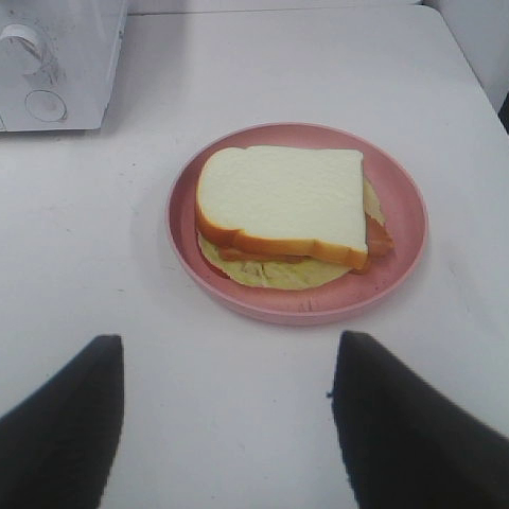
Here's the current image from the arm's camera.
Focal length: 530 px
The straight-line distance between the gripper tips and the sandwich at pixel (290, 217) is 0.283 meters.
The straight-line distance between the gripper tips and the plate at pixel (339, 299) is 0.299 meters.
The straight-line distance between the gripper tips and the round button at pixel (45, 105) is 0.440 meters.
